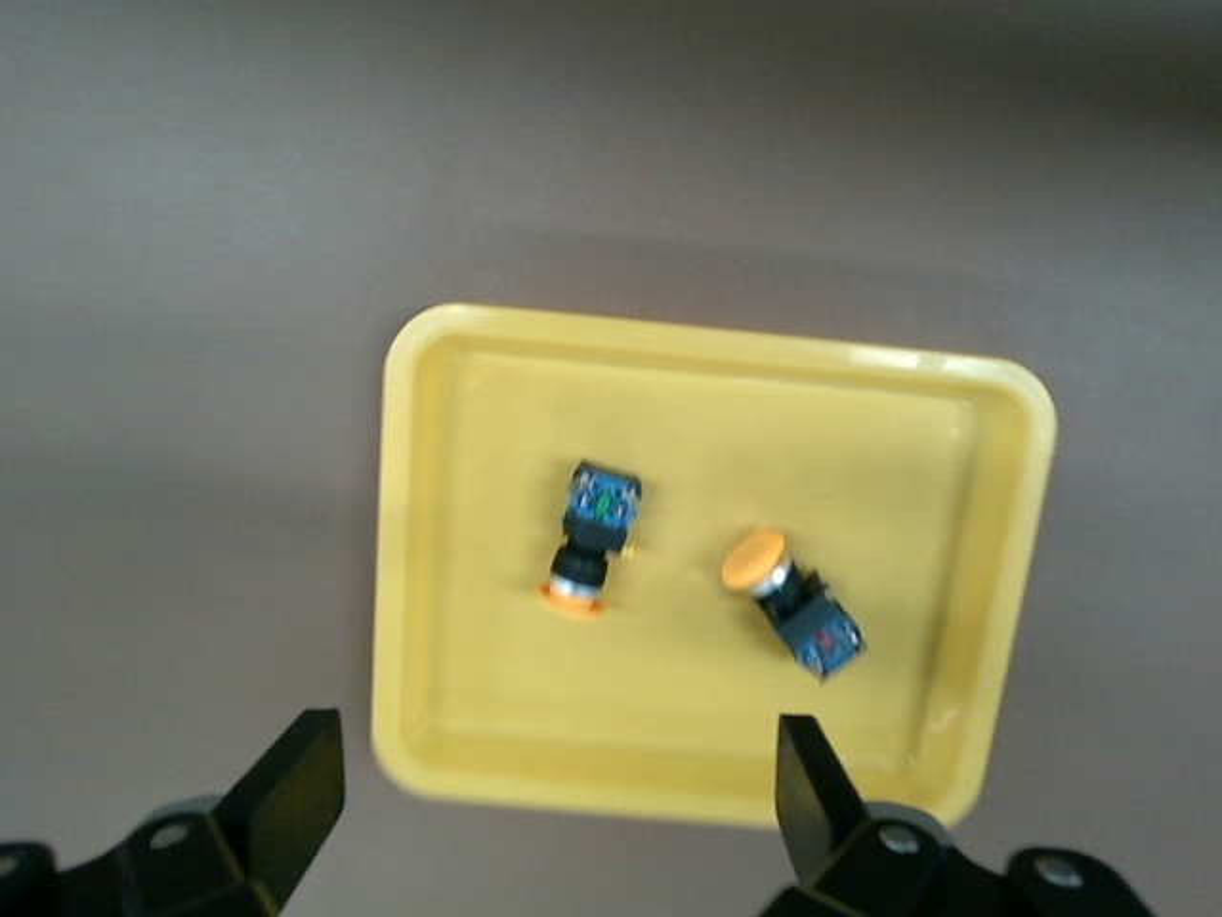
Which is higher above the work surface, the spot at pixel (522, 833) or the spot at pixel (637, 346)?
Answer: The spot at pixel (637, 346).
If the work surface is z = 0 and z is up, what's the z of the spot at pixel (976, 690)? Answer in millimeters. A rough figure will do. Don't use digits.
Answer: Nineteen millimetres.
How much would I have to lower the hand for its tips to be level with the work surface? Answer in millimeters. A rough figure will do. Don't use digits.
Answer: Two hundred thirty-eight millimetres.
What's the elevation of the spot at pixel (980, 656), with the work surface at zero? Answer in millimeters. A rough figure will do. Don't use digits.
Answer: Seventeen millimetres.
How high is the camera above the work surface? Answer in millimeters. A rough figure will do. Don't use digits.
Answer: Three hundred eighty-nine millimetres.
